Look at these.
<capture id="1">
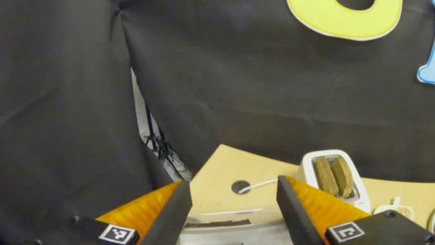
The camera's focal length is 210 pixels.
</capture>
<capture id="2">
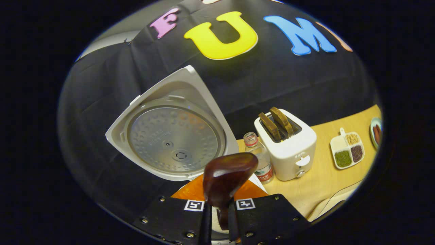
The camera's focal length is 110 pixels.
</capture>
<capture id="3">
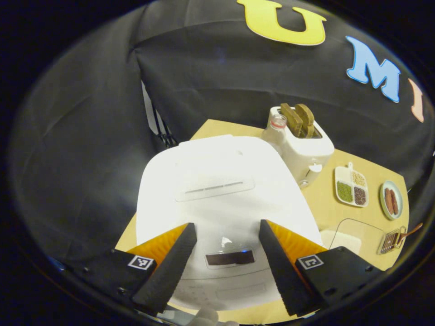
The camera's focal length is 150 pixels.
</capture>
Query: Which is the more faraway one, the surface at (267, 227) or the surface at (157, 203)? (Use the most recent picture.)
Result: surface at (157, 203)
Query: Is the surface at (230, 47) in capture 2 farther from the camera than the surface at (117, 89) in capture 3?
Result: no
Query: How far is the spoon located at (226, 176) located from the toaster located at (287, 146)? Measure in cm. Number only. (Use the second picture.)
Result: 20.4
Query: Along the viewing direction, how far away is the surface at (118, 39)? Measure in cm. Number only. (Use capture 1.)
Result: 58.2
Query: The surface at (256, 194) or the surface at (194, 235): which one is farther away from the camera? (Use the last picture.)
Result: surface at (256, 194)
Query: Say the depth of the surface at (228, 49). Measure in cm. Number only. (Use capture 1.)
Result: 52.8
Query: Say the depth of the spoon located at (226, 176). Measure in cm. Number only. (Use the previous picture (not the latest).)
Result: 5.7
